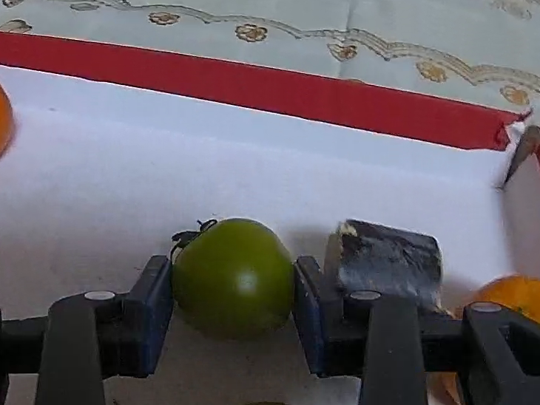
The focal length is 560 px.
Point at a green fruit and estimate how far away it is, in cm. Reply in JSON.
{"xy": [231, 277], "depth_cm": 12.7}
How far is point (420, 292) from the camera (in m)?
0.140
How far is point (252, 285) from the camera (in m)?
0.127
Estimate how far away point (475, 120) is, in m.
0.209
